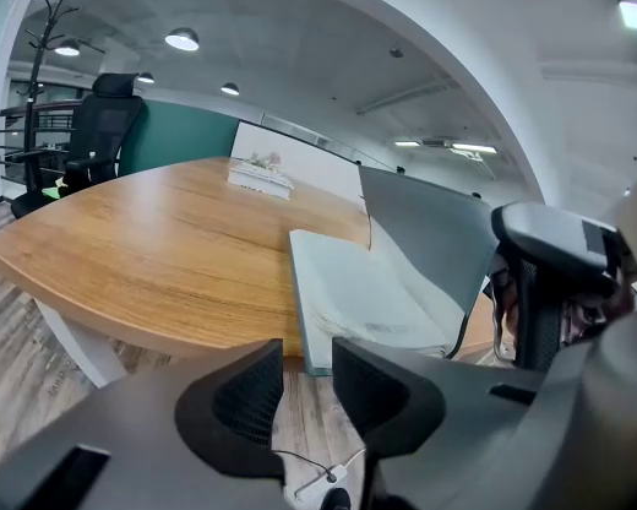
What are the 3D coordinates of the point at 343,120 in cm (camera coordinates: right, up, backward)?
(81.8, 408.1, -488.1)

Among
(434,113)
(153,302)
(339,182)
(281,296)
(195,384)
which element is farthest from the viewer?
(434,113)

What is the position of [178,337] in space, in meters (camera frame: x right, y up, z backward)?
(-0.079, -0.048, -0.085)

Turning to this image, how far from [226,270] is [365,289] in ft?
0.416

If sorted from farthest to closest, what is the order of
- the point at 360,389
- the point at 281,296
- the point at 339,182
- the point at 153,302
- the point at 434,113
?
the point at 434,113 > the point at 339,182 > the point at 281,296 > the point at 153,302 > the point at 360,389

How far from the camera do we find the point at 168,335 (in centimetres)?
8.3

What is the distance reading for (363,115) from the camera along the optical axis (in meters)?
4.893

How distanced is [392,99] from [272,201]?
536.7cm

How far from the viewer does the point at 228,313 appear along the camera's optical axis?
0.116 metres

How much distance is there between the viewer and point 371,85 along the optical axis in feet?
11.316

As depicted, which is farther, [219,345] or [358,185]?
[358,185]

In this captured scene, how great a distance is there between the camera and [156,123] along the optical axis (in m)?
0.657

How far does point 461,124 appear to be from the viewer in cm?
336.7

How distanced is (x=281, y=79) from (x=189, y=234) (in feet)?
19.476

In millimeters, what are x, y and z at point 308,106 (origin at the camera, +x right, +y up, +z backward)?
(-244, 4318, -4471)

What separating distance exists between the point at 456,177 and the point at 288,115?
5.275m

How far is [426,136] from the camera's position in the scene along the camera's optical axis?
4.564 metres

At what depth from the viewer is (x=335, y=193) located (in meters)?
1.063

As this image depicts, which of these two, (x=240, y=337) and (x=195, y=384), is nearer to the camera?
(x=195, y=384)

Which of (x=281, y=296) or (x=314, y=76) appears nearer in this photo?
(x=281, y=296)

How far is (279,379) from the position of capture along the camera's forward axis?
0.313ft

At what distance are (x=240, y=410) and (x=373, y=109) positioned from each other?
6.348 meters

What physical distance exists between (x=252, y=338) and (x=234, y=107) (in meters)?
6.272
